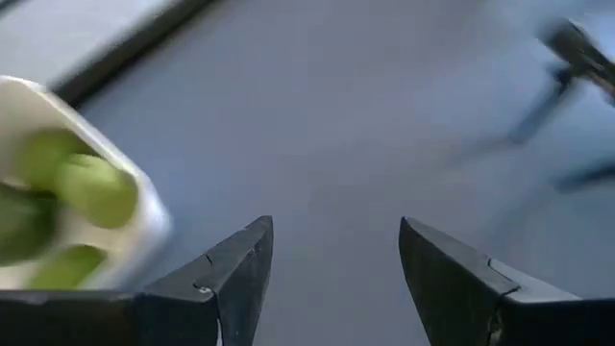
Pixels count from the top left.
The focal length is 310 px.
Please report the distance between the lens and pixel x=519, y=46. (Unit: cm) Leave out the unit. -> 34.9
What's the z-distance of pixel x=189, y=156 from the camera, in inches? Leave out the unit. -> 11.0
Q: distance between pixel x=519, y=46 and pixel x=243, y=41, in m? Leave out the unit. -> 0.307
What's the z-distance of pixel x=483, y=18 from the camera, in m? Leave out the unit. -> 0.356
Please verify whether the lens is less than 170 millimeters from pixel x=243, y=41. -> No.
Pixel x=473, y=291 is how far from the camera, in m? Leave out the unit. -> 0.066
